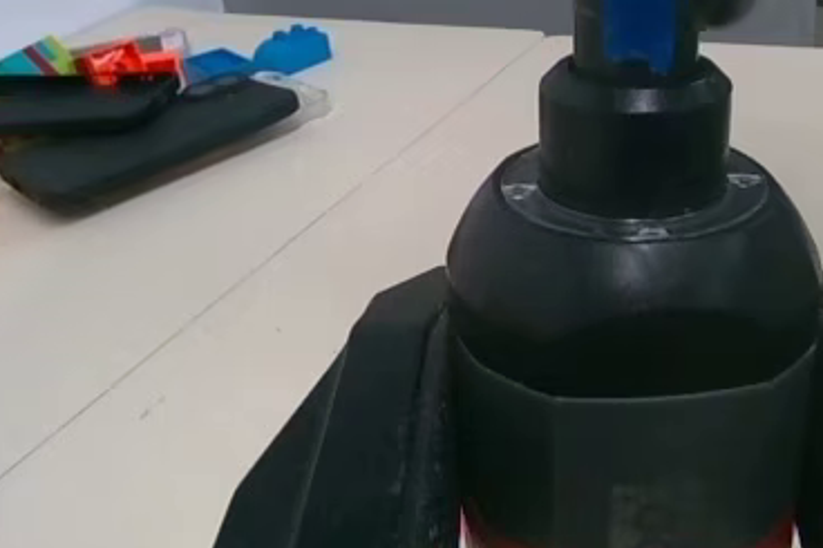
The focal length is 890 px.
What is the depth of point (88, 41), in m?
0.69
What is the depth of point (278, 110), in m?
0.51
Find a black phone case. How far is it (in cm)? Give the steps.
Location: (97, 171)
Endpoints: (18, 192), (294, 93)
Apparent span = sqrt((294 - 18)**2 + (192 - 93)**2) = 293 px
True span ~ 15.3 cm
Depth = focal length * true span / apparent span = 890 * 15.3 / 293 = 46.5 cm
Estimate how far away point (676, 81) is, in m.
0.07
